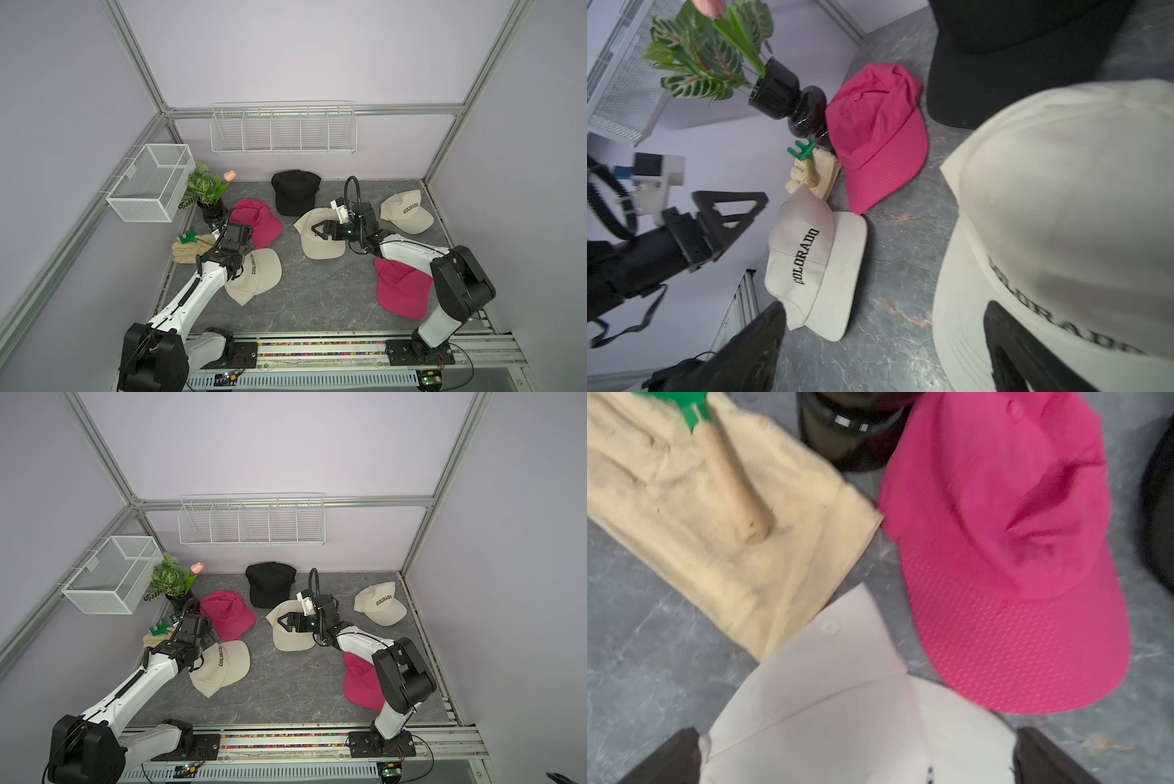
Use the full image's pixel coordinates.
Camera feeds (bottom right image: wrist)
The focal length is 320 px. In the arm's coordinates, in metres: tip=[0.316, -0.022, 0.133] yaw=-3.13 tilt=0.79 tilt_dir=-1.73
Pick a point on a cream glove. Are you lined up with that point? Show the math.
Cream glove: pixel (705, 507)
Spot straight below the gripper: (817, 707)
Offset right in the image ≈ -0.086 m
Offset up in the image ≈ 0.129 m
Image right, in the arm's axes = (cos(yaw), sin(yaw)) = (cos(-3.13), sin(-3.13)) = (-1.000, -0.012)
Image up, in the arm's axes = (-sin(yaw), cos(yaw)) = (0.012, -1.000)
Move = offset right * image right + offset up * image up = -0.086 * (-1.000, -0.012) + 0.129 * (0.012, -1.000) = (0.088, -0.128) m
Target = tip + move = (0.316, -0.022) + (0.088, -0.128) = (0.404, -0.150) m
Length of the move = sqrt(0.088^2 + (-0.128)^2) = 0.155 m
Lined up (within 0.02 m)? 0.155 >= 0.02, so no
